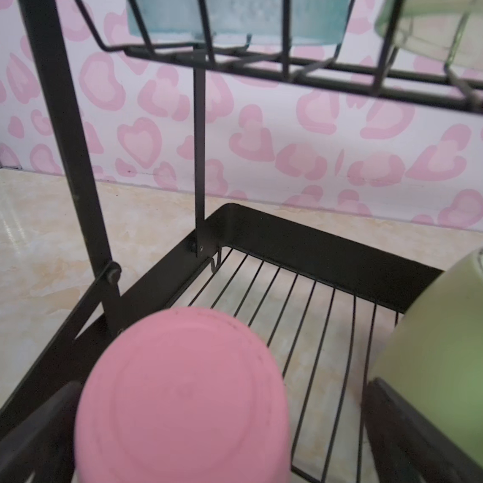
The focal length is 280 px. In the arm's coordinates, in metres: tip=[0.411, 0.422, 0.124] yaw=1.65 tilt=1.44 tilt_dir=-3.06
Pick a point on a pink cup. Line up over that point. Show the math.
Pink cup: at (183, 397)
Where the gripper would land: (218, 398)
Error right in the picture ≈ -0.009 m
Error up in the picture ≈ -0.012 m
Picture right, in the arm's axes = (cos(yaw), sin(yaw)) = (cos(1.65), sin(1.65)) = (-0.079, 0.997)
Picture up, in the arm's axes = (-sin(yaw), cos(yaw)) = (-0.997, -0.079)
Move = error right × picture right + error up × picture up = -0.009 × (-0.079, 0.997) + (-0.012) × (-0.997, -0.079) = (0.013, -0.008) m
Target = tip + move = (0.411, 0.422) + (0.013, -0.008) = (0.424, 0.414) m
Distance to move = √(0.013² + (-0.008)²) = 0.015 m
Lined up before the move (within 0.02 m)? 0.015 < 0.02, so yes
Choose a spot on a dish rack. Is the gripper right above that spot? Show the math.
Dish rack: at (323, 249)
Where the gripper would land: (218, 398)
Error right in the picture ≈ 0.096 m
Error up in the picture ≈ 0.156 m
Picture right, in the arm's axes = (cos(yaw), sin(yaw)) = (cos(1.65), sin(1.65)) = (-0.079, 0.997)
Picture up, in the arm's axes = (-sin(yaw), cos(yaw)) = (-0.997, -0.079)
Move = error right × picture right + error up × picture up = 0.096 × (-0.079, 0.997) + 0.156 × (-0.997, -0.079) = (-0.163, 0.083) m
Target = tip + move = (0.411, 0.422) + (-0.163, 0.083) = (0.248, 0.505) m
Distance to move = √((-0.163)² + 0.083²) = 0.183 m
Lined up (within 0.02 m)? 0.183 ≥ 0.02, so no
